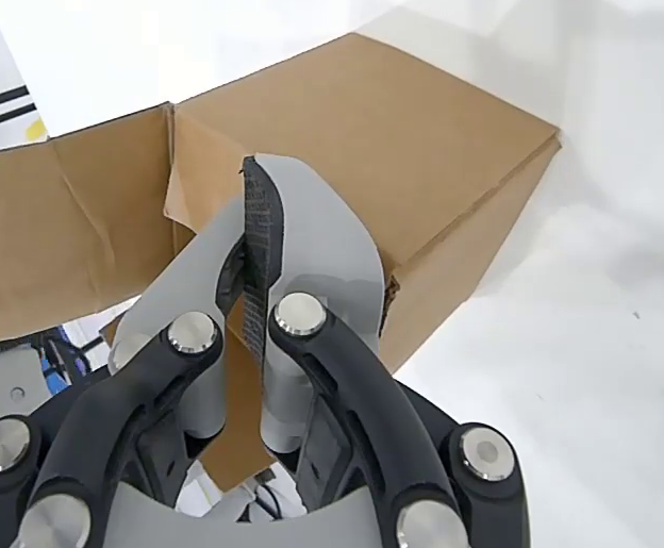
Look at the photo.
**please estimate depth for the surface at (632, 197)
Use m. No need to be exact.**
0.15 m

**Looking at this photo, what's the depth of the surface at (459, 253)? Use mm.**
145 mm

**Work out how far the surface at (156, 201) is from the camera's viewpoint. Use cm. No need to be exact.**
17 cm

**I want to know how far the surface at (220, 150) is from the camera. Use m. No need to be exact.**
0.14 m

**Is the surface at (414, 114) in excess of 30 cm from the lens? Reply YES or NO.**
NO

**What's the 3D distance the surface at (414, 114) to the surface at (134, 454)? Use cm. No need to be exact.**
12 cm

